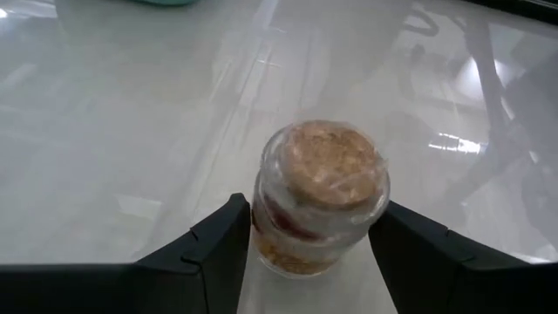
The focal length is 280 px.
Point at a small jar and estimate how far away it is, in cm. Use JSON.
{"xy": [323, 187], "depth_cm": 7.8}
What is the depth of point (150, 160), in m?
0.131
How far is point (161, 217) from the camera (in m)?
0.115
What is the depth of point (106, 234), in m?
0.107
